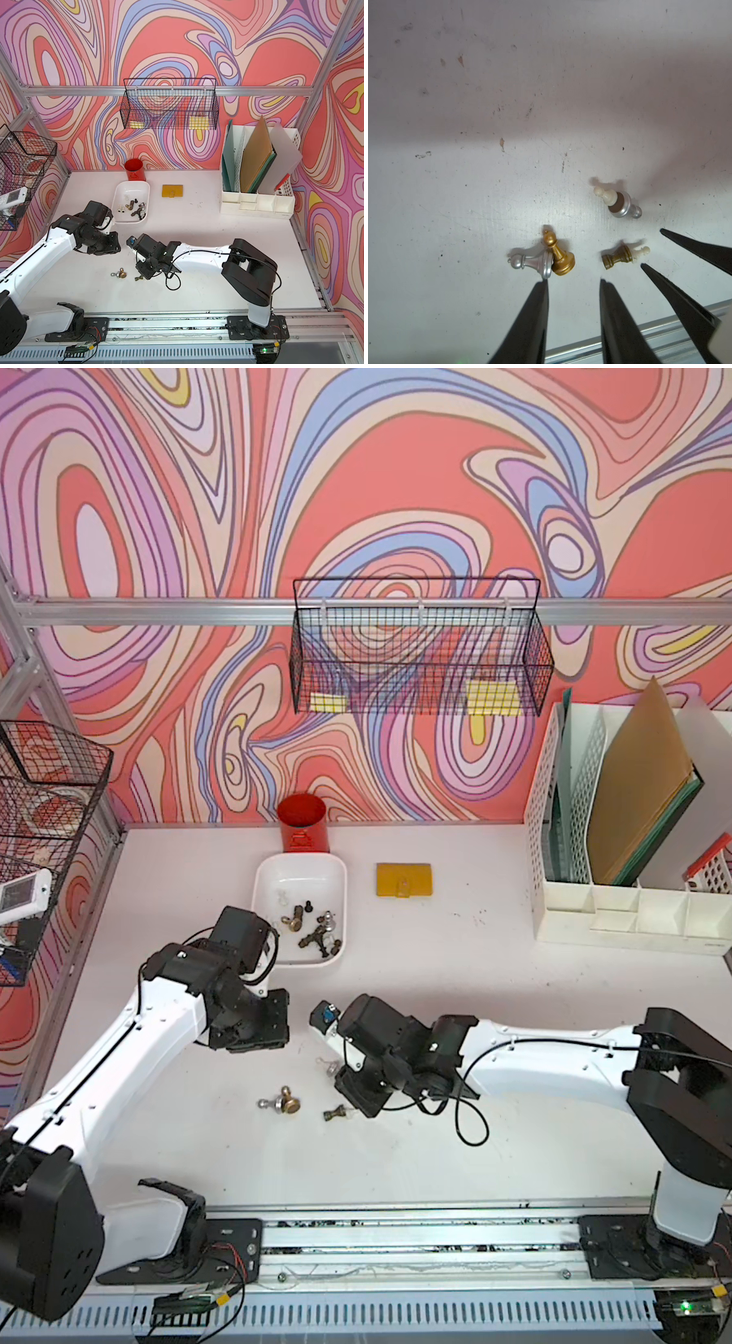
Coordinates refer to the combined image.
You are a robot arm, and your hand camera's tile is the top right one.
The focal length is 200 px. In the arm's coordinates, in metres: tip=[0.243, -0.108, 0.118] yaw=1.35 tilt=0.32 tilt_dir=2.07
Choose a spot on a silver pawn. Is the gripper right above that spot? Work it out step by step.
Silver pawn: at (531, 262)
Going straight down, the gripper lands at: (544, 205)
Gap right in the image ≈ -0.015 m
Gap up in the image ≈ -0.051 m
Image right, in the arm's axes = (cos(yaw), sin(yaw)) = (cos(1.35), sin(1.35)) = (0.219, 0.976)
Image up, in the arm's axes = (-sin(yaw), cos(yaw)) = (-0.976, 0.219)
Move = gap right * image right + gap up * image up = -0.015 * (0.219, 0.976) + (-0.051) * (-0.976, 0.219) = (0.046, -0.026) m
Goal = tip + move = (0.243, -0.108) + (0.046, -0.026) = (0.289, -0.134) m
Distance to move = sqrt(0.046^2 + (-0.026)^2) = 0.053 m
Lined up (within 0.02 m)? 0.053 >= 0.02, so no
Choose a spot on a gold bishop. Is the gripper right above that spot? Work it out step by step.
Gold bishop: at (558, 255)
Going straight down, the gripper lands at: (544, 205)
Gap right in the image ≈ 0.010 m
Gap up in the image ≈ -0.045 m
Image right, in the arm's axes = (cos(yaw), sin(yaw)) = (cos(1.35), sin(1.35)) = (0.219, 0.976)
Image up, in the arm's axes = (-sin(yaw), cos(yaw)) = (-0.976, 0.219)
Move = gap right * image right + gap up * image up = 0.010 * (0.219, 0.976) + (-0.045) * (-0.976, 0.219) = (0.046, 0.000) m
Goal = tip + move = (0.243, -0.108) + (0.046, 0.000) = (0.289, -0.108) m
Distance to move = sqrt(0.046^2 + 0.000^2) = 0.046 m
Lined up (within 0.02 m)? 0.046 >= 0.02, so no
